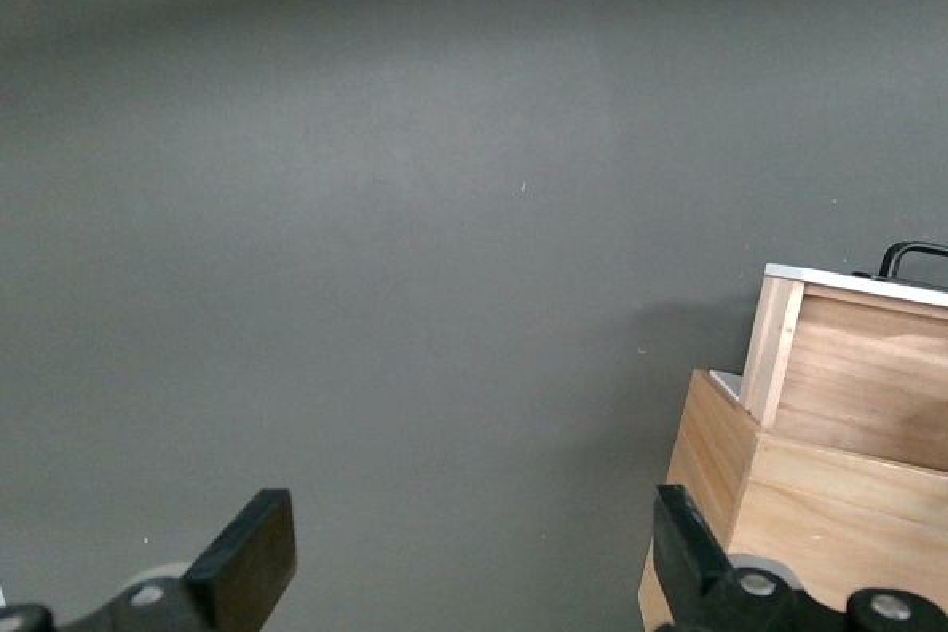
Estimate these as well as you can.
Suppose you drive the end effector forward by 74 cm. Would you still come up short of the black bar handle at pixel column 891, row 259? No.
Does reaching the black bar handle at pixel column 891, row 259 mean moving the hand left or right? right
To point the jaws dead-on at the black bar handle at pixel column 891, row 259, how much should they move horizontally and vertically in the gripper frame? 29.2 cm to the right and 6.2 cm up.
